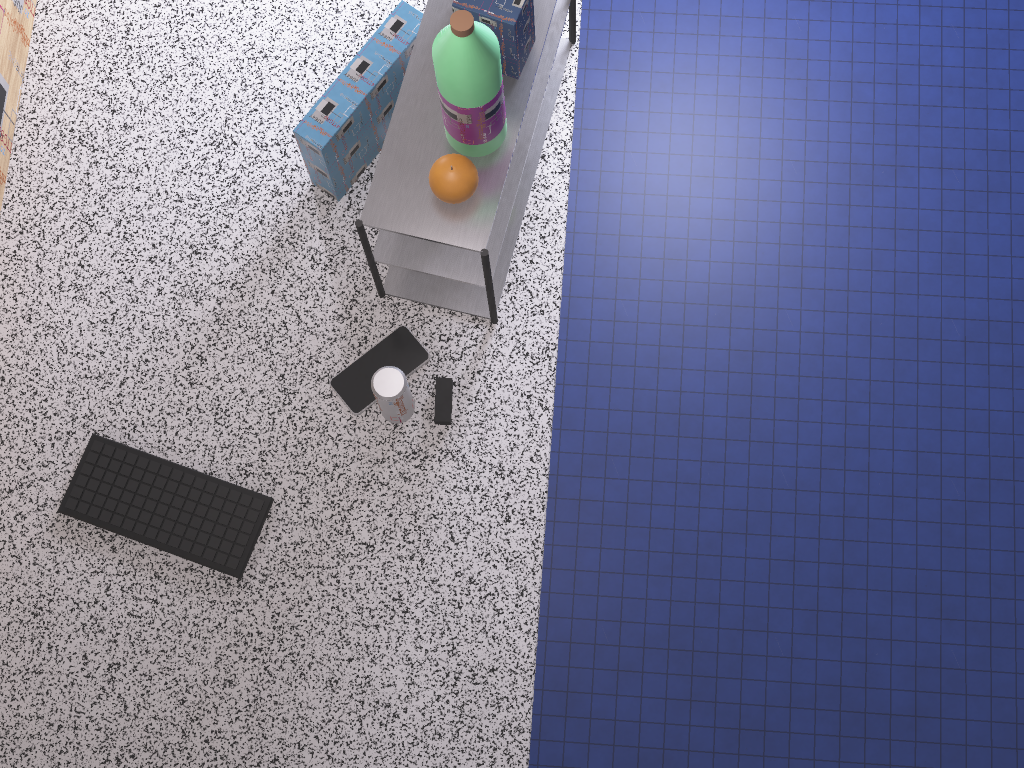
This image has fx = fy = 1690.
When the bottle at <470, 85> and the box at <358, 106> are compared by camera distance, the farther is the box.
Seen from the camera, the block at <443, 401> lies at a depth of 8.5 ft.
Weighing the spot at pixel <345, 763> against the spot at pixel <579, 122> for camera distance, the nearer is the spot at pixel <345, 763>.
The 3D distance between the box at <358, 106> and the bottle at <470, 85> comes to 1.3 ft.
The distance of the spot at pixel <224, 494> from the spot at pixel <478, 188> is about 2.0 ft.
The estimated depth of the spot at pixel <335, 65> from the camera is 9.1 ft.
The camera sees the keyboard at <166, 505> at a depth of 8.4 ft.
